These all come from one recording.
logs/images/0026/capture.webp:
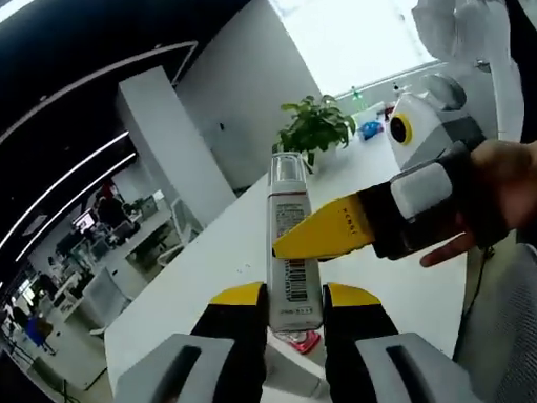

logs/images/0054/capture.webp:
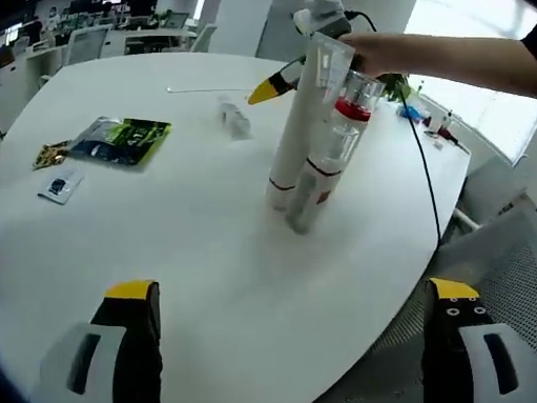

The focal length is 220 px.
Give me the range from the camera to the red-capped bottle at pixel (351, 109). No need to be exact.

The red-capped bottle at pixel (351, 109) sits 20 centimetres from the camera.

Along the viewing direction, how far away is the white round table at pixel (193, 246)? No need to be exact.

The distance from the camera to the white round table at pixel (193, 246) is 20 centimetres.

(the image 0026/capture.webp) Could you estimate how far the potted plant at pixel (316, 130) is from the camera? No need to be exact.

The potted plant at pixel (316, 130) lies at roughly 89 centimetres from the camera.

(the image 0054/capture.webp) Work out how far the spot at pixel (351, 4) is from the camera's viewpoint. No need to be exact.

Measured from the camera, the spot at pixel (351, 4) is 185 centimetres away.

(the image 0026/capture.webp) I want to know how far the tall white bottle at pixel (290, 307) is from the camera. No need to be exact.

The tall white bottle at pixel (290, 307) has a depth from the camera of 10 centimetres.

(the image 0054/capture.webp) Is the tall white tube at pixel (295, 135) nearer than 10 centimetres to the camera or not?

No

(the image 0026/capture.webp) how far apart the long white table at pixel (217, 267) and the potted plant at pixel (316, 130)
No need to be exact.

The distance from the long white table at pixel (217, 267) to the potted plant at pixel (316, 130) is 68 centimetres.

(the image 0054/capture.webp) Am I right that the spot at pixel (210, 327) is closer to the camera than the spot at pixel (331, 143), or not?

Yes

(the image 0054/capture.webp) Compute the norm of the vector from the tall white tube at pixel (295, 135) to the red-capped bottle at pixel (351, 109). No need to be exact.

The actual distance between the tall white tube at pixel (295, 135) and the red-capped bottle at pixel (351, 109) is close to 7 centimetres.

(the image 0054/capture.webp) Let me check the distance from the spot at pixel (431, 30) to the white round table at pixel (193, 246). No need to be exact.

Going straight from the spot at pixel (431, 30) to the white round table at pixel (193, 246) covers 278 centimetres.

